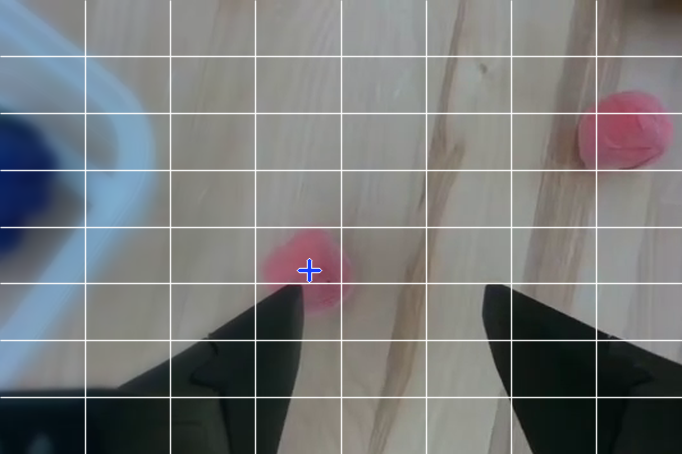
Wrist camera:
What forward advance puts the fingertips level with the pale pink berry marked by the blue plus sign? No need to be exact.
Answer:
The approach-axis offset between the TCP and the pale pink berry marked by the blue plus sign is 44 millimetres.
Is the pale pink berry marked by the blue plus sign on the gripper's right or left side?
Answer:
The pale pink berry marked by the blue plus sign is positioned to the gripper's left.
